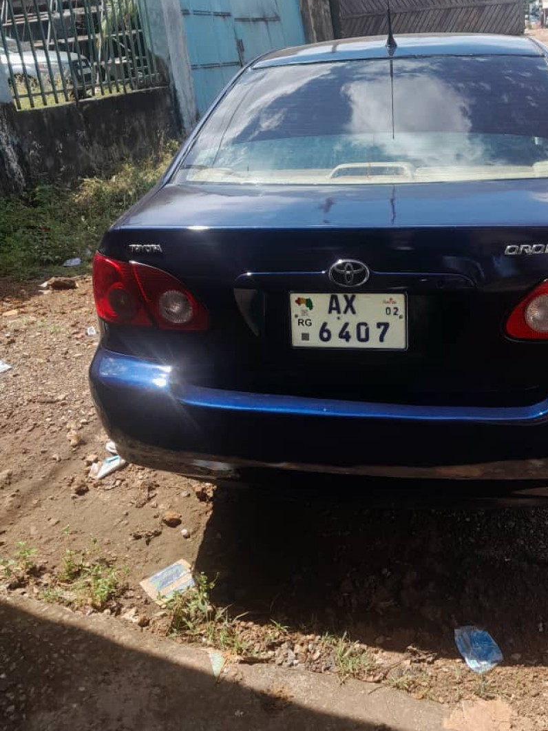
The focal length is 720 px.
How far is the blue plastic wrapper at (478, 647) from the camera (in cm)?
197.6
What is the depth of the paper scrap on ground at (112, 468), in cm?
288.3
